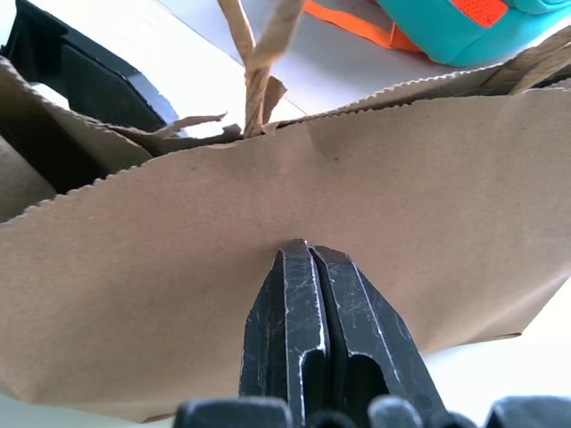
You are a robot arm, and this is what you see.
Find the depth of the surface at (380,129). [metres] Approx. 0.092 metres.
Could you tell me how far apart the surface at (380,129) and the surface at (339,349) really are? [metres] Approx. 0.057 metres.
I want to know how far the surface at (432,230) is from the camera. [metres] Approx. 0.114 metres.
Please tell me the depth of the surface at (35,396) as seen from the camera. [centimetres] Approx. 9.8 centimetres.
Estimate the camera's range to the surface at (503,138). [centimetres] Approx. 10.4 centimetres.
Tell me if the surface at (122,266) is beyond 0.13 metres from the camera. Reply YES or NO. NO.
